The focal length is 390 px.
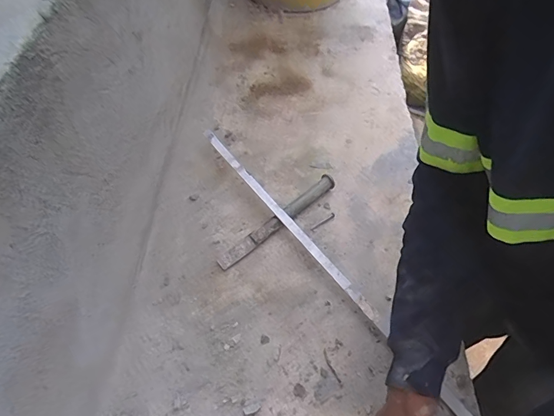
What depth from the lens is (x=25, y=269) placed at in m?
0.32

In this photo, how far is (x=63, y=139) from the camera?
36.5 centimetres

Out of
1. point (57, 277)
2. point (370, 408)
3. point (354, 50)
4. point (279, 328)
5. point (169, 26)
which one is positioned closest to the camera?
point (57, 277)

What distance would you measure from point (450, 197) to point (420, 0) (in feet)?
6.66

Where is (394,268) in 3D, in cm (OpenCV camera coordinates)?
(18.0, 9.3, 60.3)

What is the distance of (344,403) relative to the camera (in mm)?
493

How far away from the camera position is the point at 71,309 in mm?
385

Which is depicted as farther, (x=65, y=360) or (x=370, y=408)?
(x=370, y=408)

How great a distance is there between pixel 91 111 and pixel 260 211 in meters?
0.32

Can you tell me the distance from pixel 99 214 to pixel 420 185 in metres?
0.35

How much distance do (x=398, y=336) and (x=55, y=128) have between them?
0.37 metres

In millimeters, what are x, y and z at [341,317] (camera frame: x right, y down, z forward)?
(92, 157, 559)

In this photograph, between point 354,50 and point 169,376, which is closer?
point 169,376

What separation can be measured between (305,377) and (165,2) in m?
0.60

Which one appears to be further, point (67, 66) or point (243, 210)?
point (243, 210)

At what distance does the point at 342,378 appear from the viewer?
51.3cm

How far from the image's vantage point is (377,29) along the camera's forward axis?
1.03 m

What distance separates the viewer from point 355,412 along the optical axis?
0.48m

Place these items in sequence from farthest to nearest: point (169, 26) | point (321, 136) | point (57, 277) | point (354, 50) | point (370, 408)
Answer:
point (354, 50) > point (321, 136) > point (169, 26) > point (370, 408) > point (57, 277)

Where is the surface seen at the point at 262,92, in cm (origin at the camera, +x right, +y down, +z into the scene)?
(-3.1, -24.3, 84.5)

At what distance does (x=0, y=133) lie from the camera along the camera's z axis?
282 mm

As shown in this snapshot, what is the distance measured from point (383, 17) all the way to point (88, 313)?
3.331 feet

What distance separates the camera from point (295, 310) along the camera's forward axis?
56.1cm
